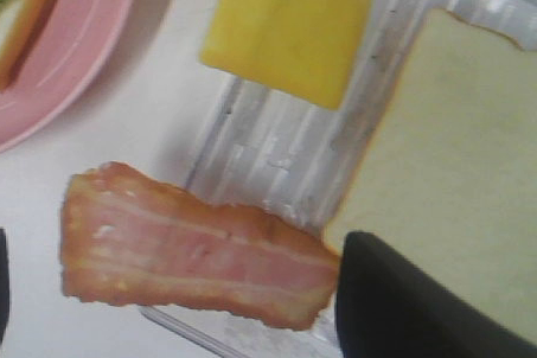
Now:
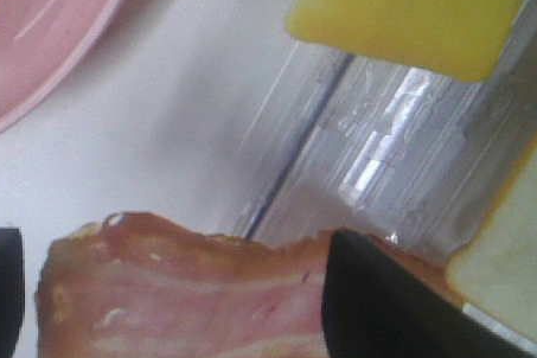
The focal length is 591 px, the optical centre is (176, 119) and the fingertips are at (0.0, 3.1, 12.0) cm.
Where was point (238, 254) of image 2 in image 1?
[180, 199]
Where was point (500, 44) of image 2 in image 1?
[341, 86]
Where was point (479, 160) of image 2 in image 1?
[344, 166]
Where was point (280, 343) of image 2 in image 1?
[214, 284]
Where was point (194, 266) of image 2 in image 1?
[153, 202]
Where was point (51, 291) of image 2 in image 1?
[69, 207]
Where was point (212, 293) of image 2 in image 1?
[164, 224]
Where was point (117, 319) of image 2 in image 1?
[107, 233]
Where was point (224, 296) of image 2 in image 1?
[172, 228]
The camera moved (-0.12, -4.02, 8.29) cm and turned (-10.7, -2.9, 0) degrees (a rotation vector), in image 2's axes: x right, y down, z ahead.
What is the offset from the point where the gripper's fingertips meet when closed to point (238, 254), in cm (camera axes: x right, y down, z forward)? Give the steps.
Match in image 1: (180, 199)
Lens distortion: small
Corrected for the turn = (180, 199) rotated by (10.7, 2.9, 0) degrees = (210, 88)
Parallax in y = 88 - 254 = -166 px
Pixels from centre = 88 - 119 = -31 px
Depth = (focal length * move down - pixels from centre * move ahead) / parallax = (591 * (-4.02) - (-31) * 8.29) / (-166) = (-2375.82 - (-256.99)) / (-166) = -2118.83 / (-166) = 12.8 cm
Right of the camera = (x - centre x) * depth / focal length = (238 - 176) * 12.8 / 591 = 1.3 cm
Down from the camera = (y - centre y) * depth / focal length = (254 - 119) * 12.8 / 591 = 2.9 cm
From the fingertips = (right, down, depth) - fingertips = (1.3, 2.9, 12.8) - (0.0, 3.1, 12.0) = (1.3, -0.2, 0.8) cm
Between the fingers? maybe
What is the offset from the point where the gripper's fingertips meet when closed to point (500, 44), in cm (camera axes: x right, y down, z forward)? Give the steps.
Match in image 1: (341, 86)
Lens distortion: small
Corrected for the turn = (341, 86) rotated by (10.7, 2.9, 0) degrees = (379, -29)
Parallax in x = 379 - 500 = -121 px
Pixels from centre = 379 - 176 = 203 px
Depth = (focal length * move right - pixels from centre * move ahead) / parallax = (591 * (-0.12) - 203 * 8.29) / (-121) = (-70.92 - 1682.87) / (-121) = -1753.79 / (-121) = 14.5 cm
Right of the camera = (x - centre x) * depth / focal length = (500 - 176) * 14.5 / 591 = 7.9 cm
Down from the camera = (y - centre y) * depth / focal length = (44 - 119) * 14.5 / 591 = -1.8 cm
From the fingertips = (right, down, depth) - fingertips = (7.9, -1.8, 14.5) - (0.0, 3.1, 12.0) = (7.9, -4.9, 2.5) cm
Between the fingers? no
